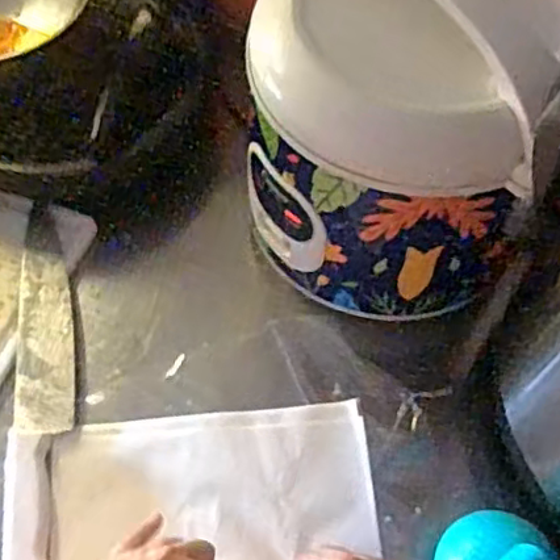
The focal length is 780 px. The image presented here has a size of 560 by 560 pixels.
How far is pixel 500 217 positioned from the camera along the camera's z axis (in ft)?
1.81

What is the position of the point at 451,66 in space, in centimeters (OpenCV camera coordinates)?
(11.2, -13.6, 53.4)

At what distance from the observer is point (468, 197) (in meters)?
0.54

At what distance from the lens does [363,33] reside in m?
0.55

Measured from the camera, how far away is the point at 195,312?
27.33 inches

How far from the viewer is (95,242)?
2.374 feet

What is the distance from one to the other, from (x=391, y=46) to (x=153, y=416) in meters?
0.33

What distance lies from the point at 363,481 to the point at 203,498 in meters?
0.13

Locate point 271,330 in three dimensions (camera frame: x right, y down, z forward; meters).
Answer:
(-0.008, 0.046, 0.677)

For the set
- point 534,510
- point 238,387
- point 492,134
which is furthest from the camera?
point 238,387

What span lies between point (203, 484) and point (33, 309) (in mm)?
218

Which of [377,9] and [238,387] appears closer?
[377,9]

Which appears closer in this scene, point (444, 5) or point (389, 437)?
point (444, 5)

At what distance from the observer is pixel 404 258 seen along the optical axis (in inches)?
23.27

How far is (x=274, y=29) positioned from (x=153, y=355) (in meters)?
0.28

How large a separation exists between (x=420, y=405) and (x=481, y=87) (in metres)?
0.24

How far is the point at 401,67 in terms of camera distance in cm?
54.2

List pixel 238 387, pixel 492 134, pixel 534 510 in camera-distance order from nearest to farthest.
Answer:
pixel 492 134 < pixel 534 510 < pixel 238 387

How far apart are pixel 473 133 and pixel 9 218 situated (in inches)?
16.56

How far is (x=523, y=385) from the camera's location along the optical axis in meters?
0.59

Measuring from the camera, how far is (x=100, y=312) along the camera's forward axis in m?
0.69

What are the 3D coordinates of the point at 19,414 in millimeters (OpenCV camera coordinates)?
(-210, 109, 611)

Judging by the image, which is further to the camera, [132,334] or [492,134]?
[132,334]
